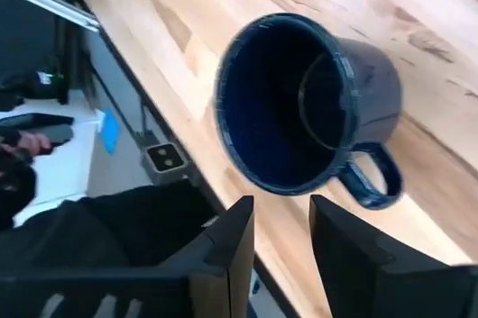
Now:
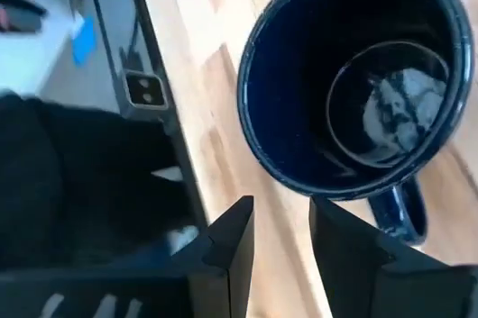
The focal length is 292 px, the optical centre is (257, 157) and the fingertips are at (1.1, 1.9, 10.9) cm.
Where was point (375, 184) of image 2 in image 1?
[330, 165]
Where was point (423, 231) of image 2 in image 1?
[399, 190]
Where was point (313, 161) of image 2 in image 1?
[298, 164]
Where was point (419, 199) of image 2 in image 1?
[392, 163]
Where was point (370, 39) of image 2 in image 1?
[306, 61]
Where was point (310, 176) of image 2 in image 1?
[296, 177]
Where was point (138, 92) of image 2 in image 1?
[160, 160]
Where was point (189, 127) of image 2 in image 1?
[209, 173]
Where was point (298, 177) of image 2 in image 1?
[285, 183]
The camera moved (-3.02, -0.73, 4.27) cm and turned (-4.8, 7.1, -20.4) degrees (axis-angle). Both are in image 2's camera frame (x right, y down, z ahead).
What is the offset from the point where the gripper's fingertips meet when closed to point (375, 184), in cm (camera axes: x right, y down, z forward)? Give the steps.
In image 1: (330, 165)
Lens distortion: small
With the camera's turn undone = (330, 165) rotated by (4.8, -7.1, 20.4) degrees = (290, 159)
Disparity in x = 290 - 375 = -85 px
Pixels from centre = 290 - 257 = 33 px
Depth = (focal length × move right - pixels from centre × move ahead) / disparity = (292 × (-3.02) - 33 × 4.27) / (-85) = (-881.84 - 140.91) / (-85) = -1022.75 / (-85) = 12.0 cm
Right of the camera = (x - centre x) × depth / focal length = (375 - 257) × 12.0 / 292 = 4.8 cm
Down from the camera = (y - centre y) × depth / focal length = (184 - 157) × 12.0 / 292 = 1.1 cm
Offset = (right, down, depth) - fingertips = (4.8, 1.1, 12.0) - (1.1, 1.9, 10.9) = (3.7, -0.8, 1.1) cm
Between the fingers? maybe
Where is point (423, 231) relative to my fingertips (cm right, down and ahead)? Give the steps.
In image 1: (399, 190)
Lens distortion: small
With the camera's turn undone = (399, 190) rotated by (4.8, -7.1, 20.4) degrees = (341, 203)
Disparity in x = 341 - 423 = -82 px
Pixels from centre = 341 - 257 = 84 px
Depth = (focal length × move right - pixels from centre × move ahead) / disparity = (292 × (-3.02) - 84 × 4.27) / (-82) = (-881.84 - 358.68) / (-82) = -1240.52 / (-82) = 15.1 cm
Right of the camera = (x - centre x) × depth / focal length = (423 - 257) × 15.1 / 292 = 8.6 cm
Down from the camera = (y - centre y) × depth / focal length = (231 - 157) × 15.1 / 292 = 3.8 cm
Offset = (right, down, depth) - fingertips = (8.6, 3.8, 15.1) - (1.1, 1.9, 10.9) = (7.5, 1.9, 4.2) cm
Between the fingers? no
